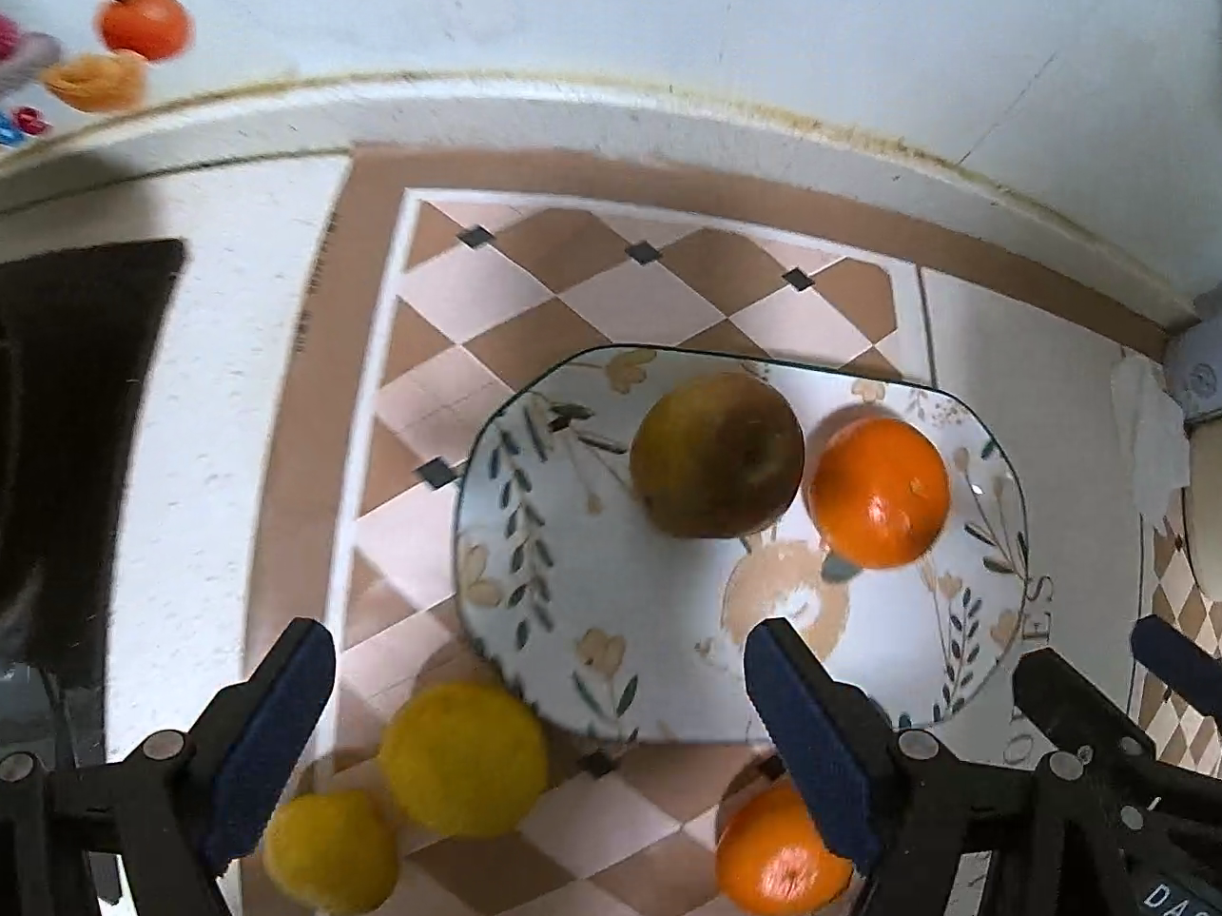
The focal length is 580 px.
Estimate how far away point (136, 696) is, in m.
0.229
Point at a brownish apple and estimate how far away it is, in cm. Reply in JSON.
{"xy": [716, 455], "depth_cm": 18.6}
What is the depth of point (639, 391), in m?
0.239
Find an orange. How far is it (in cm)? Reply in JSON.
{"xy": [879, 490], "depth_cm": 19.3}
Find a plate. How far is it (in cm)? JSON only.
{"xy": [533, 577], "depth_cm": 23.1}
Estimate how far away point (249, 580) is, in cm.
24.1
